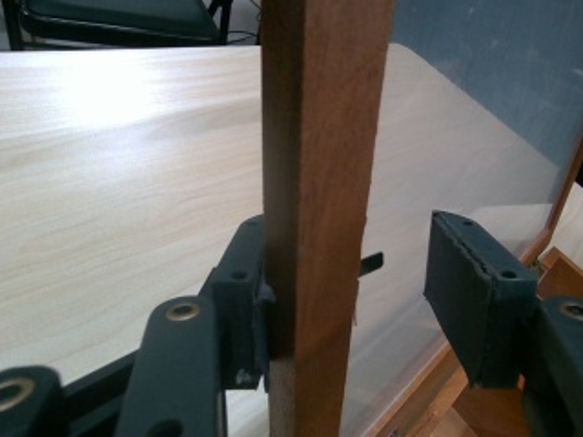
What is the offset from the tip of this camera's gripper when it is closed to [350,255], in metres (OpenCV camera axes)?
(-0.007, -0.001, -0.047)

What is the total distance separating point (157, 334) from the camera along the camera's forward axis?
6.3cm

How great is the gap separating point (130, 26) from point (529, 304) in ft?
3.29

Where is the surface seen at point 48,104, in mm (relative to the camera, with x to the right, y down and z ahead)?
(-166, -78, 281)

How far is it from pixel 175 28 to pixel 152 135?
75.5 centimetres

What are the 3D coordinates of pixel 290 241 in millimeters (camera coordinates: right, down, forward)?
(0, 4, 61)

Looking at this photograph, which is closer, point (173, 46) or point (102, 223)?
point (102, 223)

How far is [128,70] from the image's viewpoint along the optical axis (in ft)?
1.09

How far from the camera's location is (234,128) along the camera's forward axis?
1.076 feet

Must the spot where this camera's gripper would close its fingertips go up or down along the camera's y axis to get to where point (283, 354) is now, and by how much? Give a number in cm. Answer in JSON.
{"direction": "down", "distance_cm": 1.7}

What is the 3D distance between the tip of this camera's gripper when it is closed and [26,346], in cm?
15.8

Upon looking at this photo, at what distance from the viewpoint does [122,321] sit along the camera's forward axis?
0.20 metres

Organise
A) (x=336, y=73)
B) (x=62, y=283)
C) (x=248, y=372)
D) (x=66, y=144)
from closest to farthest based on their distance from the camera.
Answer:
(x=336, y=73) < (x=248, y=372) < (x=62, y=283) < (x=66, y=144)

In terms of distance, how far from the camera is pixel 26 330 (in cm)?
18.6

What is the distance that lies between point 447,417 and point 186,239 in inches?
7.27

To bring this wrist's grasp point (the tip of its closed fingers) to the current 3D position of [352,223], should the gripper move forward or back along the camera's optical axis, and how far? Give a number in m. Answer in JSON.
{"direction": "back", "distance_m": 0.050}

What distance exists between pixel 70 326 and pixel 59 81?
19.7 centimetres

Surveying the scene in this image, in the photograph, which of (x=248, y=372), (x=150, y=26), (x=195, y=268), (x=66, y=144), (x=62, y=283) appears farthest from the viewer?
(x=150, y=26)

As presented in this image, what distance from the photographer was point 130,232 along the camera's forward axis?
0.23m

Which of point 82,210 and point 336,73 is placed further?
point 82,210

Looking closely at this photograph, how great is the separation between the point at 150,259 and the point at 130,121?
12.1 cm

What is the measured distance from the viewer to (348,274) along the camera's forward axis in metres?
0.07

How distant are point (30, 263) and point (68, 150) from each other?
0.09 metres

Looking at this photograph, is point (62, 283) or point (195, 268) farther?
point (195, 268)

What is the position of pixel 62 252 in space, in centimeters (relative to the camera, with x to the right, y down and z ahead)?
(-12.0, 1.8, 21.5)

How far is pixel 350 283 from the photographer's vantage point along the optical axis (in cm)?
6.8

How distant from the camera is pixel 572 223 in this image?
0.41 metres
